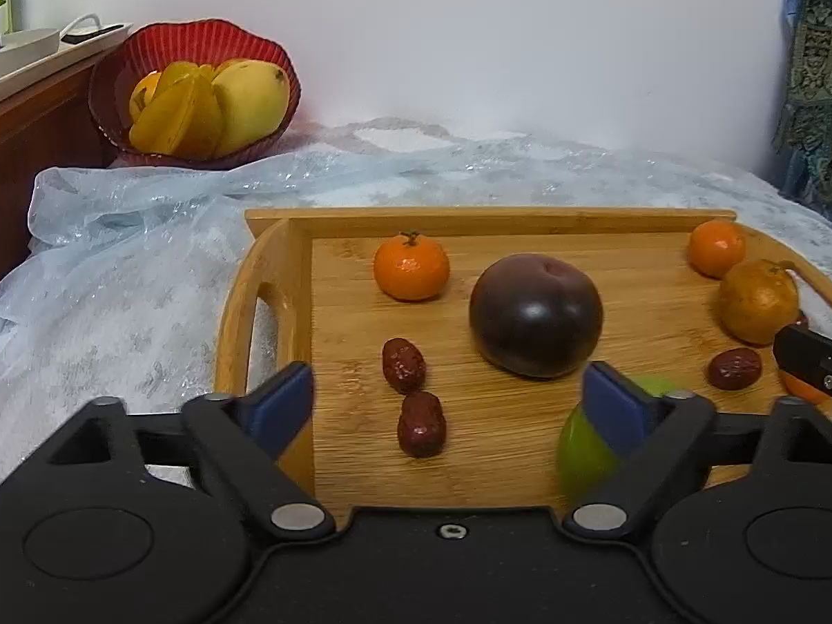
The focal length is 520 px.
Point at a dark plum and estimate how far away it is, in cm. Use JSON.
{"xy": [536, 314], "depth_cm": 22.0}
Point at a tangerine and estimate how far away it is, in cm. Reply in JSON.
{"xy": [411, 268], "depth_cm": 26.6}
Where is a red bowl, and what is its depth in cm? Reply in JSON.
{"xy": [192, 43], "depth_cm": 49.0}
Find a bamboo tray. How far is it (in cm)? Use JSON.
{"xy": [289, 223], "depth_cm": 30.4}
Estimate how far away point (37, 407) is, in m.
0.188
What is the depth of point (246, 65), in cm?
42.1
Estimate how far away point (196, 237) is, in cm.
31.6
